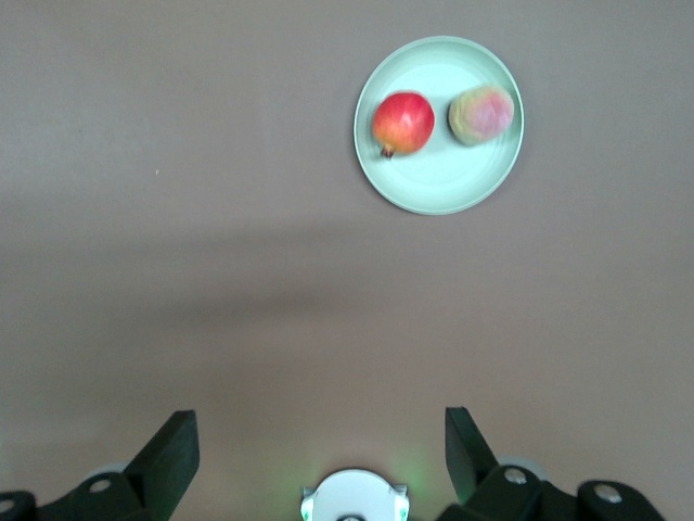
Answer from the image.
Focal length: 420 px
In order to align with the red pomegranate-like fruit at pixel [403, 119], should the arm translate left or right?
Right.
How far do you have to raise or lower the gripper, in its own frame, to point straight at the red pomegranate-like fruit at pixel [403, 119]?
0.189 m up.
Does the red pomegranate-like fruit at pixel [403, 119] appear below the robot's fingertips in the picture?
No.
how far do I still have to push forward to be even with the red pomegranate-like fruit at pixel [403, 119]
Roughly 0.360 m.
